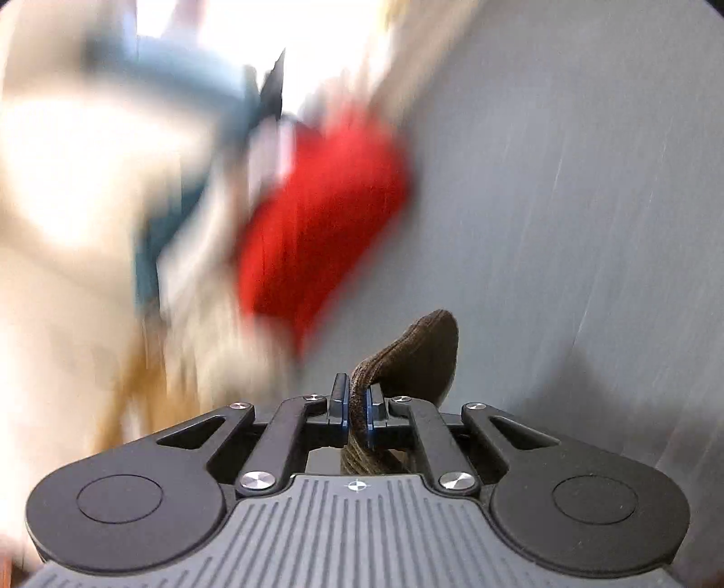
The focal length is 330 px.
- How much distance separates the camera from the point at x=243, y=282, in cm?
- 86.5 cm.
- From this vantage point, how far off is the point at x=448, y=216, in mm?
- 506 mm.
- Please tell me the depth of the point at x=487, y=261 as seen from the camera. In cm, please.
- 38.1 cm.
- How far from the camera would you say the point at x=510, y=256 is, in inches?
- 13.6 in.
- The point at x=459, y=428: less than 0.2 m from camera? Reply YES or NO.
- YES.
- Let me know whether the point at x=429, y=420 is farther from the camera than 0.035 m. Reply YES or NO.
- YES.
